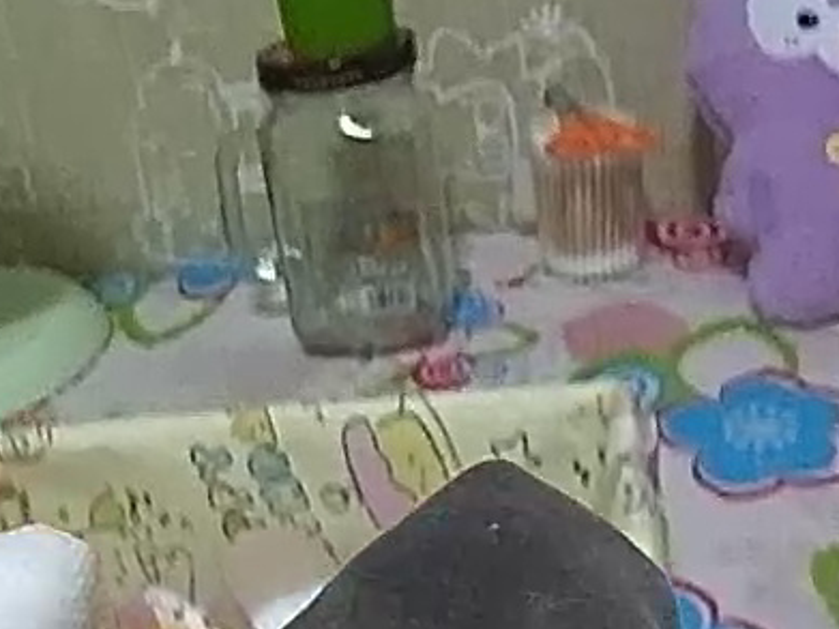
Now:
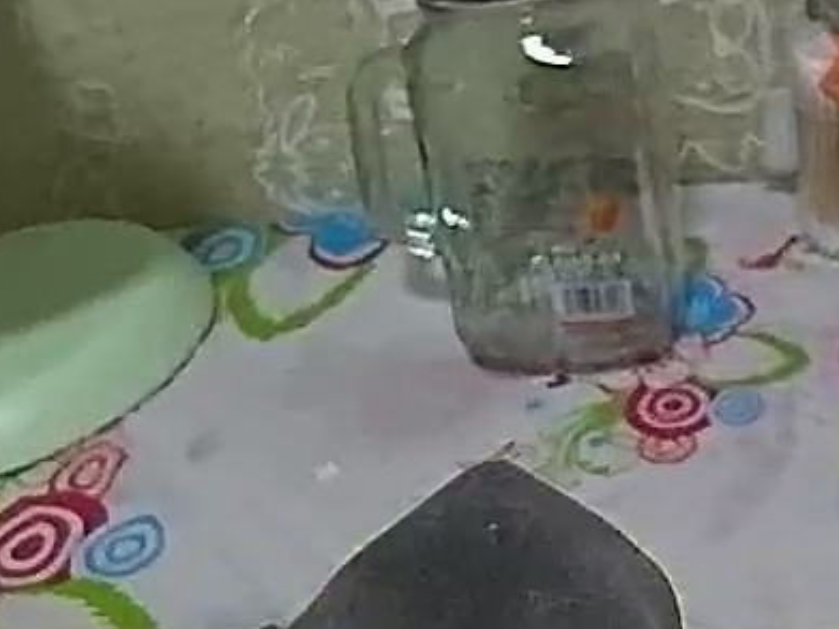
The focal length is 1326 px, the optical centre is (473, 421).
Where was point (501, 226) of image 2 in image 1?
[324, 251]
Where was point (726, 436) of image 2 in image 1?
[480, 387]
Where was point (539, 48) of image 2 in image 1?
[350, 125]
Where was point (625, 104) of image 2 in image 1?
[411, 172]
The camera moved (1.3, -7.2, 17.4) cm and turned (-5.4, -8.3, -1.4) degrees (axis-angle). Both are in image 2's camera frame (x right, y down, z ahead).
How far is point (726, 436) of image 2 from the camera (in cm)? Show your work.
Match in image 1: (480, 387)
Lens distortion: small
With the camera's turn undone = (480, 387) rotated by (5.4, 8.3, 1.4) degrees = (677, 263)
Parallax in y = 263 - 436 = -173 px
Pixels from centre = 263 - 421 = -158 px
Depth = (focal length * move down - pixels from centre * move ahead) / parallax = (1326 * (-7.2) - (-158) * 17.4) / (-173) = (-9547.2 - (-2749.2)) / (-173) = -6798 / (-173) = 39.3 cm
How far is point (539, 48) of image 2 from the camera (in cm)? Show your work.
Match in image 1: (350, 125)
Lens distortion: too large to triangulate
Depth ~ 36.5 cm
